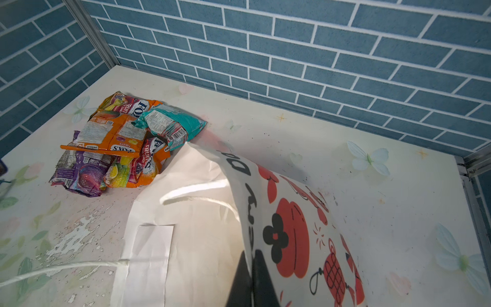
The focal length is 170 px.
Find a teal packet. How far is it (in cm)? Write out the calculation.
Pixel: (169, 124)
Edges: (150, 110), (192, 138)
Size in the image = sqrt((192 - 150)^2 + (138 - 110)^2) = 50 px
Physical size ≈ 12.0 cm
Depth = focal length * physical size / size in the image = 170 * 12.0 / 50 = 40.8 cm
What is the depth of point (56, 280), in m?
0.321
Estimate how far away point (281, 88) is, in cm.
50.8
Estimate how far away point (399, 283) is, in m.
0.317
